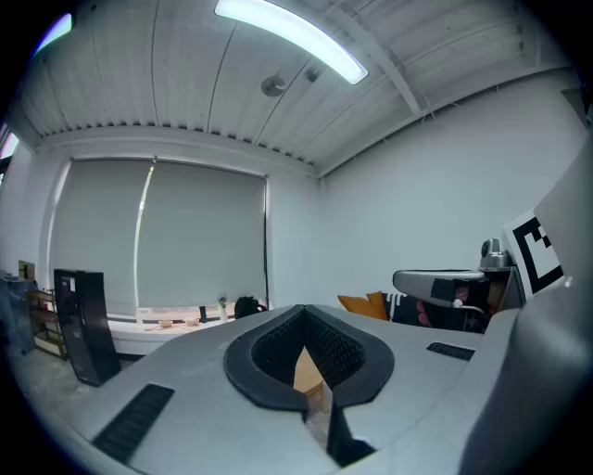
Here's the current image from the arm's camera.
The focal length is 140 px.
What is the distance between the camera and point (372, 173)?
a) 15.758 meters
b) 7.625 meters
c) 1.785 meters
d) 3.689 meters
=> c
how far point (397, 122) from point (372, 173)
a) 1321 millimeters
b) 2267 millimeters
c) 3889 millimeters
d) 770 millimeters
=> d
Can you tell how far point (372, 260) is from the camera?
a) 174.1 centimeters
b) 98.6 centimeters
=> a
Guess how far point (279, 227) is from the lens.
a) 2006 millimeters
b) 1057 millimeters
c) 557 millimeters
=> a
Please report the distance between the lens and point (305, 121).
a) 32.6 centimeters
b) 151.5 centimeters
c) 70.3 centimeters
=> b
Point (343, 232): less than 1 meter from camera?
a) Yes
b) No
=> b
